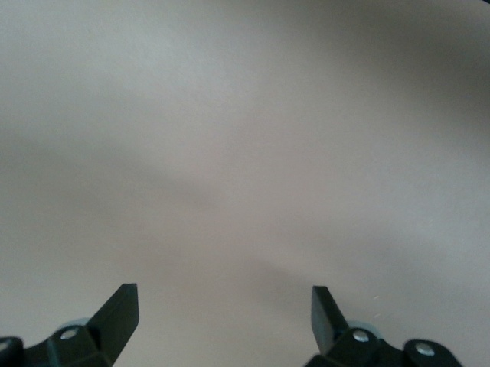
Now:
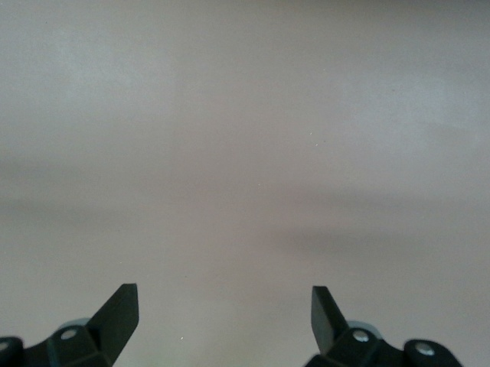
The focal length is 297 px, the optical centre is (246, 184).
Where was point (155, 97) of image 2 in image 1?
[184, 169]
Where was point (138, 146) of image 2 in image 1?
[137, 220]
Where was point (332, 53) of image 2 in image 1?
[452, 205]
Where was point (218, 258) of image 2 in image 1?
out of view
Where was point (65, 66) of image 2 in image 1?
[87, 86]
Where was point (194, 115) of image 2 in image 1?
[225, 211]
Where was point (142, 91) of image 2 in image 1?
[170, 154]
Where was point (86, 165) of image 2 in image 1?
[64, 217]
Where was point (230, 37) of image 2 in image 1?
[316, 129]
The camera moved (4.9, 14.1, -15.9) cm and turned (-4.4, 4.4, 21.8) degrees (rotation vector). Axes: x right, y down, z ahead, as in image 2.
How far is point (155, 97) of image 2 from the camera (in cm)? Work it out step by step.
Match in image 1: (184, 169)
Lens distortion: small
Corrected for the turn = (184, 169) rotated by (4.4, -4.4, -21.8) degrees = (154, 175)
Parallax in y = 175 − 97 = 78 px
Pixels from centre = 175 − 184 = -9 px
Depth = (focal length × move down − pixels from centre × move ahead) ÷ parallax = (297 × 14.1 − (-9) × (-15.9)) ÷ 78 = (4187.7 − 143.1) ÷ 78 = 4044.6 ÷ 78 = 51.9 cm
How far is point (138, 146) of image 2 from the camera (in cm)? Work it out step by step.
Match in image 1: (137, 220)
Lens distortion: small
Corrected for the turn = (137, 220) rotated by (4.4, -4.4, -21.8) degrees = (130, 241)
Parallax in y = 241 − 146 = 95 px
Pixels from centre = 241 − 184 = 57 px
Depth = (focal length × move down − pixels from centre × move ahead) ÷ parallax = (297 × 14.1 − 57 × (-15.9)) ÷ 95 = (4187.7 − (-906.3)) ÷ 95 = 5094 ÷ 95 = 53.6 cm
